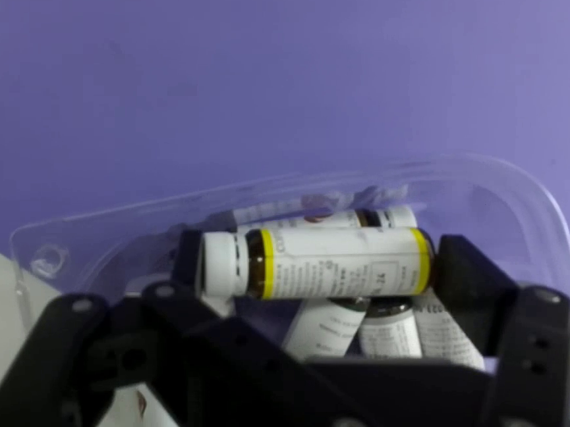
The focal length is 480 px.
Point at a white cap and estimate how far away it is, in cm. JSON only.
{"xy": [226, 247], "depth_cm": 16.5}
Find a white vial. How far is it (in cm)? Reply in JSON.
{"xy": [387, 335], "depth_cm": 18.4}
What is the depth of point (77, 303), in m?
0.109
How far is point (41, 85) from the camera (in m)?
0.232
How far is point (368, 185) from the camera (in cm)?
22.0
